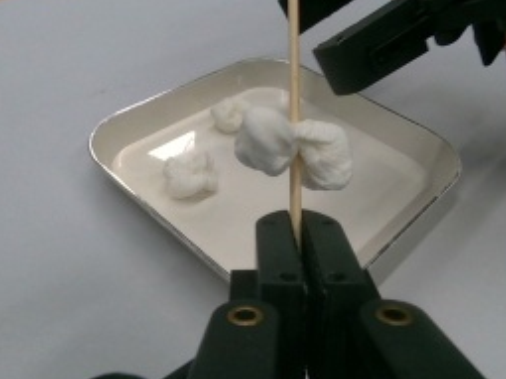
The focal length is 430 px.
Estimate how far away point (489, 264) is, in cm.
19.9
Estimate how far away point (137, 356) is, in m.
0.157
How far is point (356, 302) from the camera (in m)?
0.075
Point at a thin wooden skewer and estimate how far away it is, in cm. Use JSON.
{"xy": [298, 167], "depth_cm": 11.2}
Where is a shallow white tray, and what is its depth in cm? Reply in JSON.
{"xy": [405, 169], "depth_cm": 24.0}
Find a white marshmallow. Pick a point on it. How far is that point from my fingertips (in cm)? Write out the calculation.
Where the fingertips would meet: pixel (287, 251), depth ≈ 11.4 cm
White marshmallow: pixel (189, 173), depth ≈ 20.7 cm
Forward = object depth − fingertip depth = 20.7 − 11.4 = 9.3 cm
Right of the fingertips ≈ -3.9 cm
Down from the fingertips ≈ -3.1 cm
Straight-line distance = √(forward² + right² + down²) = √(9.3² + (-3.9)² + (-3.1)²) = 10.6 cm
